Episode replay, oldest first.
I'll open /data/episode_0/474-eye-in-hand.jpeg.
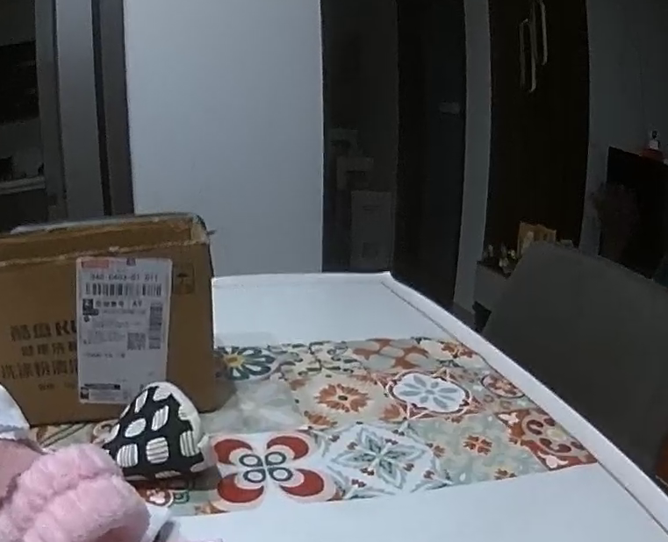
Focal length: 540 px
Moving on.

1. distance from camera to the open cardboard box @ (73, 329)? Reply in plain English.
The open cardboard box @ (73, 329) sits about 38.6 centimetres away.
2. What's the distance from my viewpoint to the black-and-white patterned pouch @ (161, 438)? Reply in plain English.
About 32.8 centimetres.
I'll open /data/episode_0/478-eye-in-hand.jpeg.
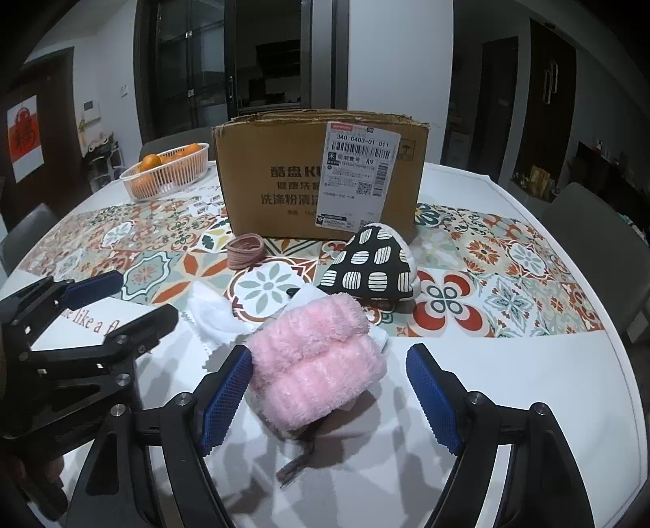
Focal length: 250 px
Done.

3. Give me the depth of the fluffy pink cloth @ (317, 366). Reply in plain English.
10.6 centimetres, roughly.
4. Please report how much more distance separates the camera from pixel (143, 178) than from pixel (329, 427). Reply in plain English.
By about 26.2 centimetres.
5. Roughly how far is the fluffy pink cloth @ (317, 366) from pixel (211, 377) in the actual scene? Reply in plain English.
Straight line: 4.6 centimetres.
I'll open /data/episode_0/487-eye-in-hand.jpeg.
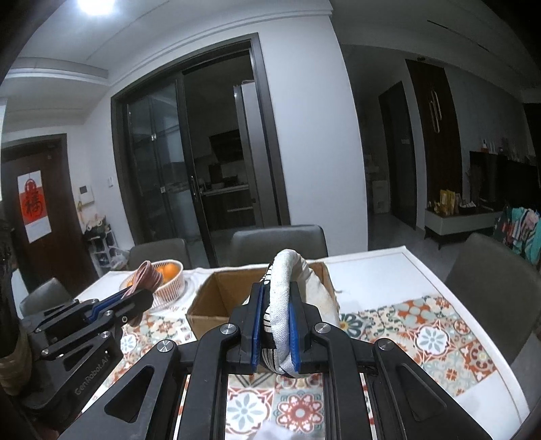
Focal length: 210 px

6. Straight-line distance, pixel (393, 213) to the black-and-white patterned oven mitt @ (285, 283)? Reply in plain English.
I get 372.5 centimetres.
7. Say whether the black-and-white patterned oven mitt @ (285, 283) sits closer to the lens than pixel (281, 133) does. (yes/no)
Yes.
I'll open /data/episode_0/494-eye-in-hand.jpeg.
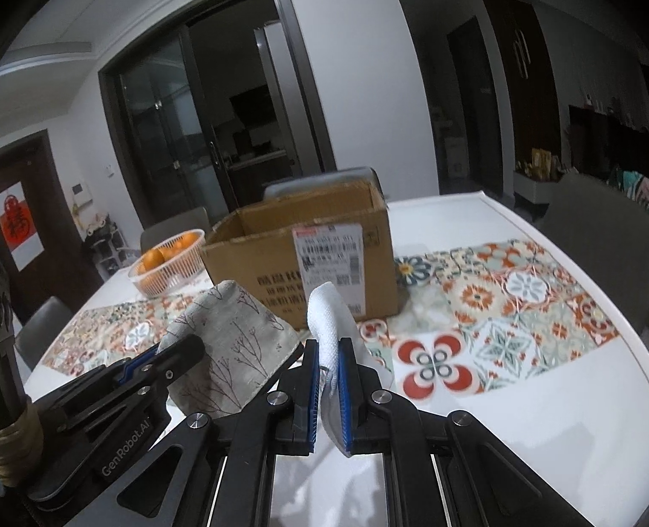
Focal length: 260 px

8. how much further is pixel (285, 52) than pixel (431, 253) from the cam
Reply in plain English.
Close to 76.2 centimetres.
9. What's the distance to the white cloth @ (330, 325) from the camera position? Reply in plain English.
12.5 centimetres from the camera.
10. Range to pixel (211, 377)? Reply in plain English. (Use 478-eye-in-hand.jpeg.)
8.5 centimetres from the camera.
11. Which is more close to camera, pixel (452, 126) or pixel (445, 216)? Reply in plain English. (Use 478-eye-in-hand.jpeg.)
Pixel (445, 216) is nearer.
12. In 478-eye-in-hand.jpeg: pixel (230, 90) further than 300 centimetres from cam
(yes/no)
No.
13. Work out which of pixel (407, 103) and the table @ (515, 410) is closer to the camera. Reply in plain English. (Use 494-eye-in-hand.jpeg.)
The table @ (515, 410) is in front.
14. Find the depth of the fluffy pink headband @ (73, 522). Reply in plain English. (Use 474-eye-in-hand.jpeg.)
It's roughly 20.1 centimetres from the lens.
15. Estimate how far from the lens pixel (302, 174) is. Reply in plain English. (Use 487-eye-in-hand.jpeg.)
Roughly 140.2 centimetres.
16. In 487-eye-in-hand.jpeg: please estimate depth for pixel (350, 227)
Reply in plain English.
148.8 centimetres from the camera.
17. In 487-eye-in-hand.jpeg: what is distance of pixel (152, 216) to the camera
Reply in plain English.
About 178.5 centimetres from the camera.
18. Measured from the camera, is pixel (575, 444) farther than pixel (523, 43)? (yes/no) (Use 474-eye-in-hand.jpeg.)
No.
